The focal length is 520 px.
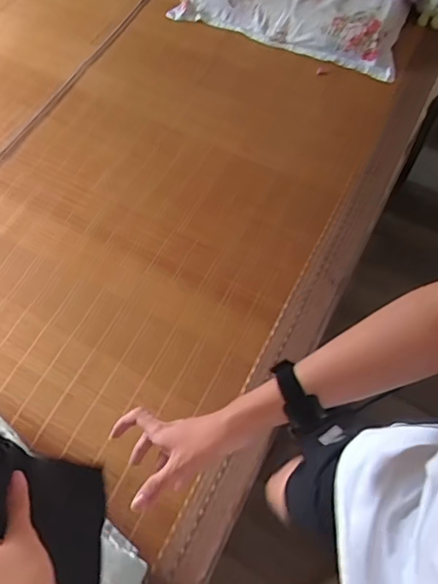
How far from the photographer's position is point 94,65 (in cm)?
136.7

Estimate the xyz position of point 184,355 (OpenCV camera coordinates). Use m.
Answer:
(-0.069, 0.124, 1.042)

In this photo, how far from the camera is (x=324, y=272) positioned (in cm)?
109.5

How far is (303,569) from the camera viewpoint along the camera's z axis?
135.7cm

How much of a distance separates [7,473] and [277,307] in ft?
2.386

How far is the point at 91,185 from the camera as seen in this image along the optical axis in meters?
1.221

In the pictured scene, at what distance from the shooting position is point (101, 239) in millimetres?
1189

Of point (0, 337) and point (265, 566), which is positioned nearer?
point (0, 337)

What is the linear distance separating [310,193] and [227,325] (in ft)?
1.244

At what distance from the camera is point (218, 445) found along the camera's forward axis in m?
0.528

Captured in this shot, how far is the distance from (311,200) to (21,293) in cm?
68.2

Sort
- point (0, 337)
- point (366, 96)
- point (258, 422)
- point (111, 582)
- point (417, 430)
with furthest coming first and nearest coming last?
point (366, 96), point (0, 337), point (111, 582), point (417, 430), point (258, 422)

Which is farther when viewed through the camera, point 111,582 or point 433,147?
point 433,147

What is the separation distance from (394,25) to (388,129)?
0.261 metres

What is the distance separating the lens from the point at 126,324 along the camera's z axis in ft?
3.511

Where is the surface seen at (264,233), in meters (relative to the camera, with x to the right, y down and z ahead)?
(0.102, -0.134, 1.167)

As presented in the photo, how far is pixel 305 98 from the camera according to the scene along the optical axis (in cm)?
126.0

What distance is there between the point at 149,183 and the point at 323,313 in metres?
0.505

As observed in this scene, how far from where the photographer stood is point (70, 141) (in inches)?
51.89

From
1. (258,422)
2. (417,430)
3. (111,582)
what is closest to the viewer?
(258,422)

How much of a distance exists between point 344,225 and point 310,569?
857 mm

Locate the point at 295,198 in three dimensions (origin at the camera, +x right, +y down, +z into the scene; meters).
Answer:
(0.175, -0.216, 1.177)
